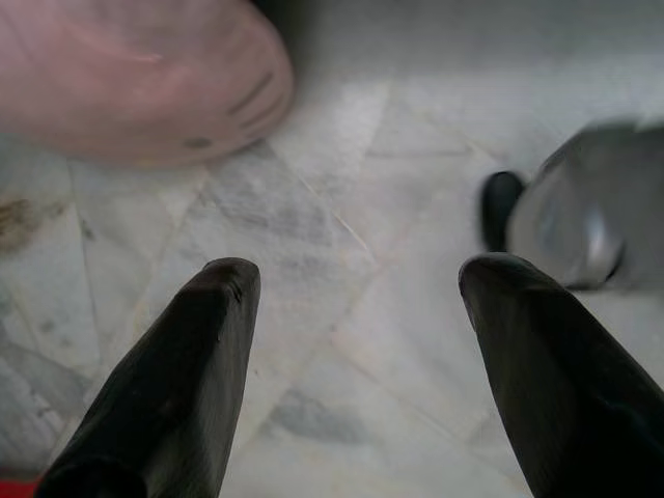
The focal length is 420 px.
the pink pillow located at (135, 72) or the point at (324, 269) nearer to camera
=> The pink pillow located at (135, 72)
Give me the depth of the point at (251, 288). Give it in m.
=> 0.094 m
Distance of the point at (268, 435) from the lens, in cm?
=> 71.9 cm
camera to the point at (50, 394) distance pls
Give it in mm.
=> 864 mm
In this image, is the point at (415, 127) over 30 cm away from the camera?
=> Yes
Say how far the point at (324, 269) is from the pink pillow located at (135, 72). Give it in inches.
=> 14.1 in
